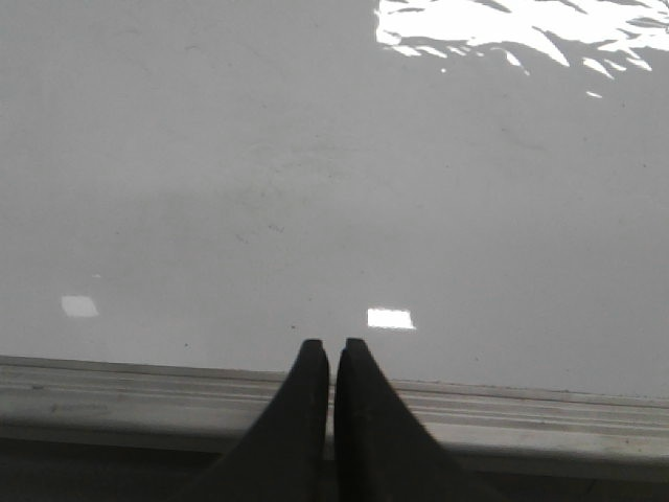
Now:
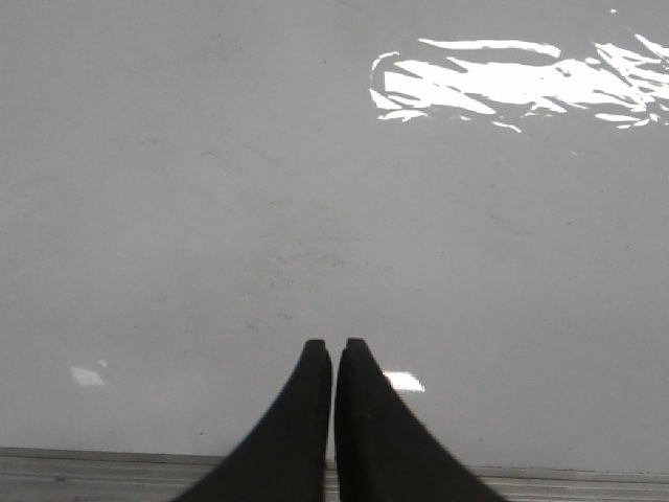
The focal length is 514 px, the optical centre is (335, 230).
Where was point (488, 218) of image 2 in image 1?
[499, 130]
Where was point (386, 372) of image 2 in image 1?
[381, 290]
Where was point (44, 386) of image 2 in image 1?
[18, 293]
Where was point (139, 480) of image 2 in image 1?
[121, 390]
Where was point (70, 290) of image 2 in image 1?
[44, 192]
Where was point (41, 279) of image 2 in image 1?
[11, 180]
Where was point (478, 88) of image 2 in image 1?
out of view
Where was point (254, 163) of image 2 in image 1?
[245, 61]
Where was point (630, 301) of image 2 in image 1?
[642, 223]
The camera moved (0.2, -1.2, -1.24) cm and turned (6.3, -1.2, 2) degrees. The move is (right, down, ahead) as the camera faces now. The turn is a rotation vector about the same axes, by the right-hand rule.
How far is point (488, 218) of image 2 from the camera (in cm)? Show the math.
Same point in image 1: (499, 130)
Lens distortion: small
With the camera's turn undone = (499, 130) rotated by (-6.3, 1.2, -2) degrees = (506, 181)
Parallax in y = 181 - 218 = -37 px
Pixels from centre = 181 - 230 = -49 px
Depth = (focal length * move down - pixels from centre * move ahead) / parallax = (514 * (-1.2) - (-49) * (-1.24)) / (-37) = (-616.8 - 60.76) / (-37) = -677.56 / (-37) = 18.3 cm
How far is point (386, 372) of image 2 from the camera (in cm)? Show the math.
Same point in image 1: (381, 290)
Lens distortion: small
With the camera's turn undone = (381, 290) rotated by (-6.3, 1.2, -2) degrees = (396, 347)
Parallax in y = 347 - 372 = -25 px
Pixels from centre = 347 - 230 = 117 px
Depth = (focal length * move down - pixels from centre * move ahead) / parallax = (514 * (-1.2) - 117 * (-1.24)) / (-25) = (-616.8 - (-145.08)) / (-25) = -471.72 / (-25) = 18.9 cm
